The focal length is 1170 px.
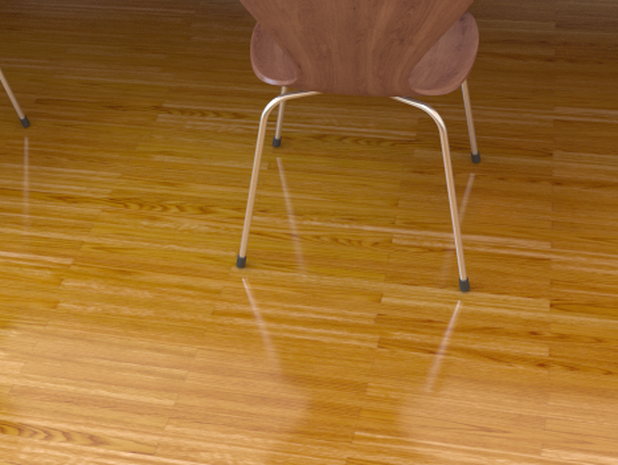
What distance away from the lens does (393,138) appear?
247cm

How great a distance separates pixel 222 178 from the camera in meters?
2.40

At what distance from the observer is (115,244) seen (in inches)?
89.1

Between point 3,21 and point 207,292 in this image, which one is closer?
point 207,292

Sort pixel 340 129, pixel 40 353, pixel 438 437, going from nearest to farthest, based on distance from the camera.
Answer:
1. pixel 438 437
2. pixel 40 353
3. pixel 340 129

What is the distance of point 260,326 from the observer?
2099mm

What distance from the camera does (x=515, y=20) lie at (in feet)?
9.11

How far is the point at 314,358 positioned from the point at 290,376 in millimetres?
58

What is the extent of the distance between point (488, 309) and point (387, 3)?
2.05ft

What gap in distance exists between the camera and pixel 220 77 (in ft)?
8.70

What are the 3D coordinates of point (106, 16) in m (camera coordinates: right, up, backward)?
(-0.50, 0.53, -2.86)

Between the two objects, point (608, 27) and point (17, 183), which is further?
point (608, 27)

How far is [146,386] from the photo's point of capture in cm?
200

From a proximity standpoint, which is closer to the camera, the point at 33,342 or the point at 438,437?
the point at 438,437

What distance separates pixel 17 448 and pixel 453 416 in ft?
2.34

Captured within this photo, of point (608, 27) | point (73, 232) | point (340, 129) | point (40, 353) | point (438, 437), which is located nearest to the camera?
point (438, 437)

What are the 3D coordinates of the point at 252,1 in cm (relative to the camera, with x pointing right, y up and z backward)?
(-9, 36, -182)

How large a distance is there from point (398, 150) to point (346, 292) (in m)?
0.42

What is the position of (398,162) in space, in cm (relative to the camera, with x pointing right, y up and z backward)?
(18, 14, -242)

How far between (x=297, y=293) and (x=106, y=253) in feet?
1.26

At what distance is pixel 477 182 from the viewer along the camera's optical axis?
237cm

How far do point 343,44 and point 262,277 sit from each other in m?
0.53

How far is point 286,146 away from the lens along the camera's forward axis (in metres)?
2.47
